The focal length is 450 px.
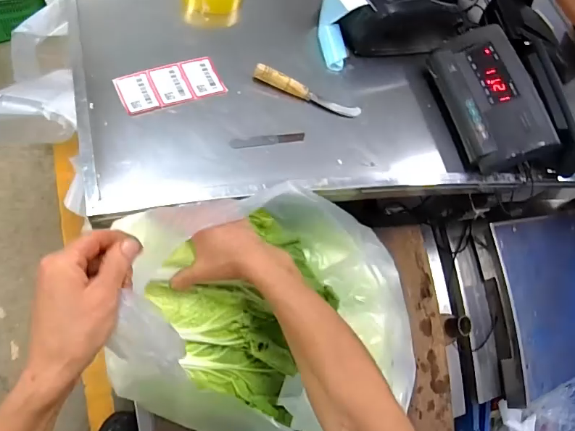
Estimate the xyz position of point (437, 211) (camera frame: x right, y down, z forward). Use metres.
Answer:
(0.395, -0.023, 1.123)

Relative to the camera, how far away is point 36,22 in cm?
85.5

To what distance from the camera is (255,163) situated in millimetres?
625

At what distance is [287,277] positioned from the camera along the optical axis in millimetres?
442

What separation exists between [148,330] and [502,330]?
3.310ft

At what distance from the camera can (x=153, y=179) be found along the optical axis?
569mm

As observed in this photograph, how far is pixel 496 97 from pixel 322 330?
0.593 meters

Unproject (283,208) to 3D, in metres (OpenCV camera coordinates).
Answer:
(-0.006, -0.008, 0.576)

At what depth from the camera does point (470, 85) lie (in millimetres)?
759

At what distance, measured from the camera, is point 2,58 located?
142.2 cm

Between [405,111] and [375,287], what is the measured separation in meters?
0.356

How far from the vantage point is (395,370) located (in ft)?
1.889

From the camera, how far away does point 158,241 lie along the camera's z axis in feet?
1.435

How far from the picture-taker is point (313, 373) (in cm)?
38.8

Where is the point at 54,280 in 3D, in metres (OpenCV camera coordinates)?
(-0.156, 0.042, 0.270)
